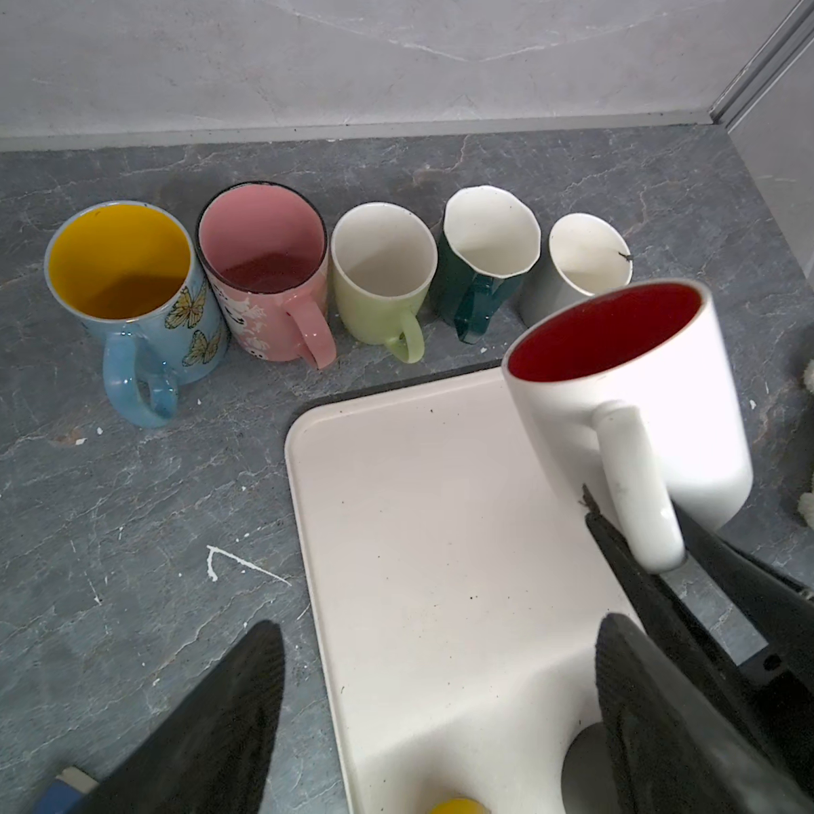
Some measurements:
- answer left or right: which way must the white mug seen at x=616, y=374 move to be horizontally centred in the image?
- left
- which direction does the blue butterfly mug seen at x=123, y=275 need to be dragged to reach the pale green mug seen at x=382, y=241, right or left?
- right
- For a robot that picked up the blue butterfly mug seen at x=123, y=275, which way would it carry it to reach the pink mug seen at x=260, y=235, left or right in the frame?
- right
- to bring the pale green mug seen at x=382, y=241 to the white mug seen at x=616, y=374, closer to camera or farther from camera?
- closer
